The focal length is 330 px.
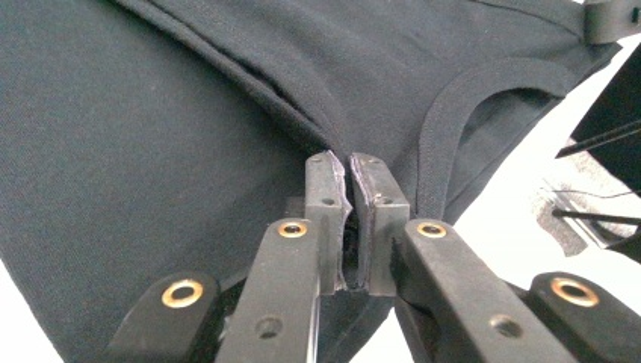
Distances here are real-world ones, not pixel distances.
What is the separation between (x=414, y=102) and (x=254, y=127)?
0.082 meters

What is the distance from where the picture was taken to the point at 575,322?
5.5cm

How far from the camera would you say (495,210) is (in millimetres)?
167

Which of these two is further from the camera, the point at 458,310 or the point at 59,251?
the point at 59,251

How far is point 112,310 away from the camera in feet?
0.347

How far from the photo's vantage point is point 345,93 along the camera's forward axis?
0.497 ft

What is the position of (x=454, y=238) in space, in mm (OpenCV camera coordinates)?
(29, 13, 72)

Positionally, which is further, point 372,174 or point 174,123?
point 174,123

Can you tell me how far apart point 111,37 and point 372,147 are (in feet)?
0.386

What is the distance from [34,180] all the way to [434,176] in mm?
150

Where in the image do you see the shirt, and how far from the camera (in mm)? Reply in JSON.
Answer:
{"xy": [151, 114], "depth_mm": 128}

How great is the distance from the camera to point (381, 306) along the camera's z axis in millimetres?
119

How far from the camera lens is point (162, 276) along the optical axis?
0.111 meters

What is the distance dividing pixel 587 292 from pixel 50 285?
144 millimetres

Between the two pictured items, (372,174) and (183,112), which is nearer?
(372,174)

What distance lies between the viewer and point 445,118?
15.7cm

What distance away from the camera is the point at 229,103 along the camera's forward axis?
13.0cm

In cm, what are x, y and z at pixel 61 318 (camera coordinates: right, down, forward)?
(-8.1, 4.3, 10.1)
